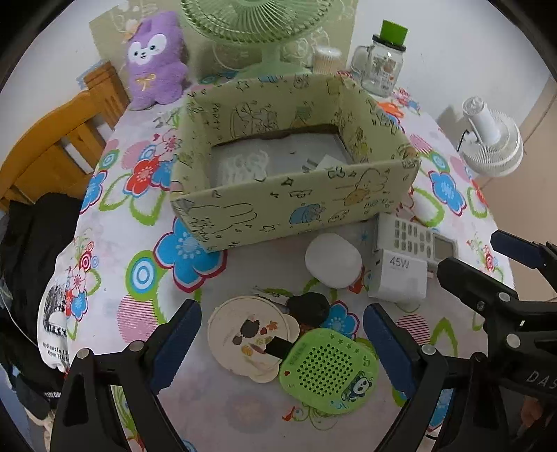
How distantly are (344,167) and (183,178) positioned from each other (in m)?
0.11

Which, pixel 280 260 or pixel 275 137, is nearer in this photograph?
pixel 280 260

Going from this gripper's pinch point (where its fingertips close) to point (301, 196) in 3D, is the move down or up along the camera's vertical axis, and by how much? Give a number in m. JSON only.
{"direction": "up", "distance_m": 0.067}

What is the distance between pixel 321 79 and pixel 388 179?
15.3 cm

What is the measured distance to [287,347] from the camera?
0.17 meters

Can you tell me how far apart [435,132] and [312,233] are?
1.262ft

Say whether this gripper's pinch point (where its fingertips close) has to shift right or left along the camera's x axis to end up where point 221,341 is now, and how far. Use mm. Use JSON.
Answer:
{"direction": "left", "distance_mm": 53}

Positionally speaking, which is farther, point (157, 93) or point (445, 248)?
point (157, 93)

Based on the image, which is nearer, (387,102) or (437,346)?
(437,346)

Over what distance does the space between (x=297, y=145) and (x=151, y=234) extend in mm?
216

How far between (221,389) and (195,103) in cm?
29.3

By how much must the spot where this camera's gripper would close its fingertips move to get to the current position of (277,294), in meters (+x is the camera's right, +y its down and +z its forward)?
(-0.003, 0.014, 0.067)

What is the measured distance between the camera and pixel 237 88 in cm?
18.4

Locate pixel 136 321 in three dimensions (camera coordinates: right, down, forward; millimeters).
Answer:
(-154, 85, 180)

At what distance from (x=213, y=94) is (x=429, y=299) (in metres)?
0.33

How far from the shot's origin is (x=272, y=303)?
18.8cm

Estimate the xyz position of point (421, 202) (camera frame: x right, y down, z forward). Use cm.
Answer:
(19.4, -5.6, 24.5)

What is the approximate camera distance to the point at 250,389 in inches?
6.41

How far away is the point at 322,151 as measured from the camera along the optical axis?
26.0cm

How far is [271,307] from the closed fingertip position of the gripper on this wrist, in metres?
0.06

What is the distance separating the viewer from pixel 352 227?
0.23m

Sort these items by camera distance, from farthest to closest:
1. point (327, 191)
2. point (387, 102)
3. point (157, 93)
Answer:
point (387, 102) → point (157, 93) → point (327, 191)

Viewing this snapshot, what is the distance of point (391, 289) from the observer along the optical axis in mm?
176

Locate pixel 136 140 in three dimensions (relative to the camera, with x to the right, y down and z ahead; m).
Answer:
(-0.257, -0.182, 0.285)

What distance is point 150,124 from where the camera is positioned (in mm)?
302

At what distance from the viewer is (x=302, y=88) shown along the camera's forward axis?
201 mm

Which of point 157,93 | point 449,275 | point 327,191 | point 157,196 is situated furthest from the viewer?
point 157,93
